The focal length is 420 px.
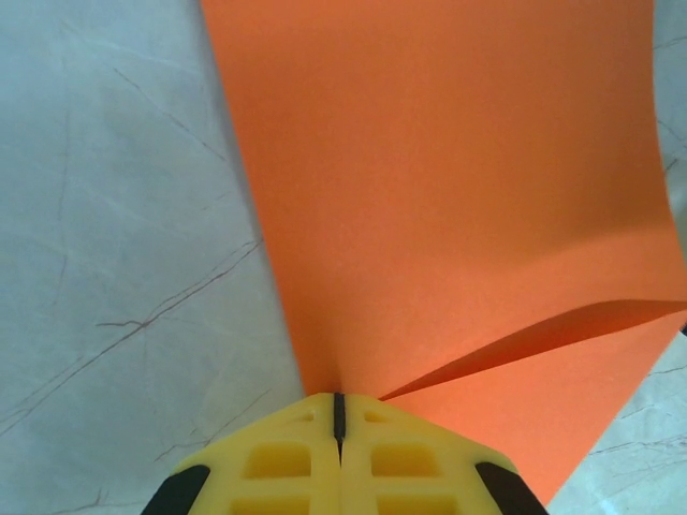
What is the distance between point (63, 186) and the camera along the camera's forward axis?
0.070m

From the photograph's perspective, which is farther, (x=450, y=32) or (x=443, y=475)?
(x=450, y=32)

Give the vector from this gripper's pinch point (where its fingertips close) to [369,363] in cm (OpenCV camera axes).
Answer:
(0.6, -1.2, 0.2)

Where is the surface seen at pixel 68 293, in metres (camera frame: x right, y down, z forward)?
(-0.048, 0.006, 0.074)

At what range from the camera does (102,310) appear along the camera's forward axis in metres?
0.077

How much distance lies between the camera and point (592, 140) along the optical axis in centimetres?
9.7

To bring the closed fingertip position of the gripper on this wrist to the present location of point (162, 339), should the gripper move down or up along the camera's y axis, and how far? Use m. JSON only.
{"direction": "up", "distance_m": 0.020}

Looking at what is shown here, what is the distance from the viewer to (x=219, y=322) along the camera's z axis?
83 millimetres

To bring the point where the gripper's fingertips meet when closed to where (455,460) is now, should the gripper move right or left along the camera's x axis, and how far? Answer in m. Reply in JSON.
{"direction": "right", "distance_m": 0.017}

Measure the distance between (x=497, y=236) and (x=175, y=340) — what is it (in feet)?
0.239

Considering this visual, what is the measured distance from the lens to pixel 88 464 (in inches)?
3.25

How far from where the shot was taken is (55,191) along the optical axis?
0.070 meters

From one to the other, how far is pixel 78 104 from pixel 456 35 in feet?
0.231

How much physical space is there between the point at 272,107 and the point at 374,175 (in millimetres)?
24

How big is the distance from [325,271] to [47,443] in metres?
0.062

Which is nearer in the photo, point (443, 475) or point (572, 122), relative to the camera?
point (443, 475)

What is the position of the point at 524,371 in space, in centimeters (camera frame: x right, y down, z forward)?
(4.8, 2.9, 10.8)

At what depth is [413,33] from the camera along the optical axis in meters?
0.081

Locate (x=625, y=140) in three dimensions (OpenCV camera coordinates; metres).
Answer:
(0.069, -0.029, 0.100)

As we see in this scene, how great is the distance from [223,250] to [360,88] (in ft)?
0.133

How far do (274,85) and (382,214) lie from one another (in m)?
0.032

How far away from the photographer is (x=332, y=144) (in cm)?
8.1

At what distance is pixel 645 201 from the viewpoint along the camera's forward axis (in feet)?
0.347

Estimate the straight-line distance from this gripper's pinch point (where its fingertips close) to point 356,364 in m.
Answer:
0.012
